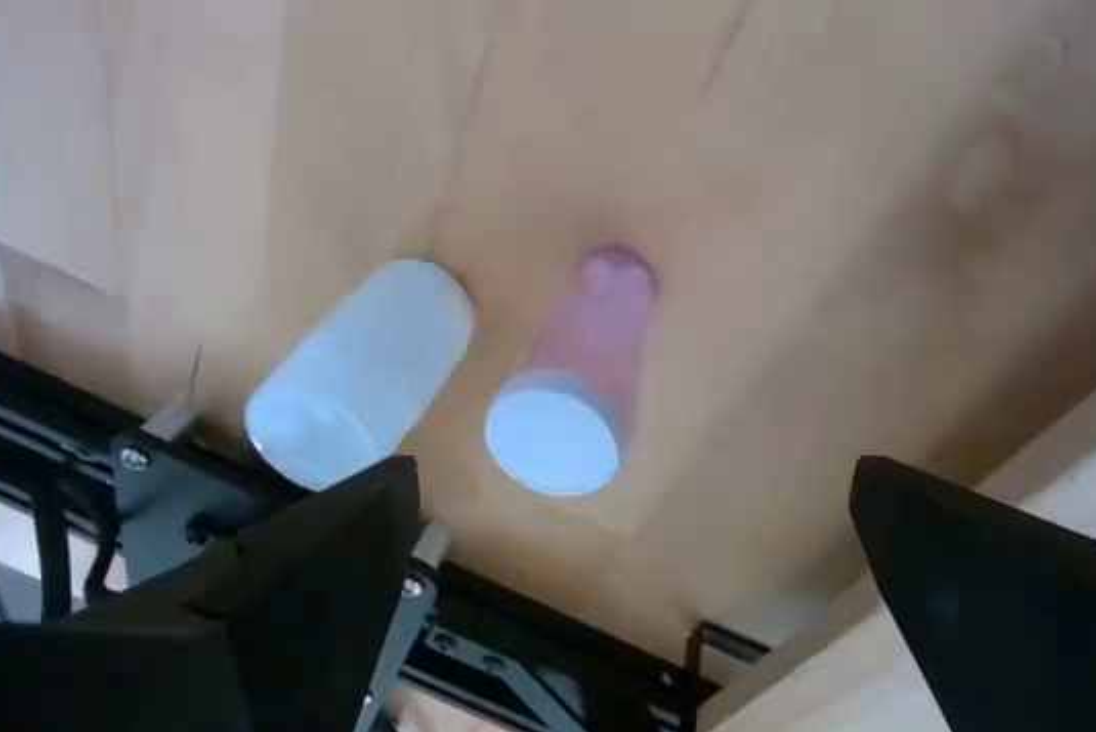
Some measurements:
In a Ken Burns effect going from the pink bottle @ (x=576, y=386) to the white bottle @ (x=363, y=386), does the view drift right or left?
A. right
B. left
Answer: B. left
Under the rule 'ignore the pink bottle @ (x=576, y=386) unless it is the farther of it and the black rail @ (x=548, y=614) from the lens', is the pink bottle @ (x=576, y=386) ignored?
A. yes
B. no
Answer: A. yes
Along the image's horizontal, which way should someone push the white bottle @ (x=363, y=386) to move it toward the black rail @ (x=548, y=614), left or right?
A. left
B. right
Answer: B. right
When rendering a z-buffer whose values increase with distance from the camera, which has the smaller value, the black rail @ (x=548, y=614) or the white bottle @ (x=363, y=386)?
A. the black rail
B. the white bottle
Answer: B. the white bottle
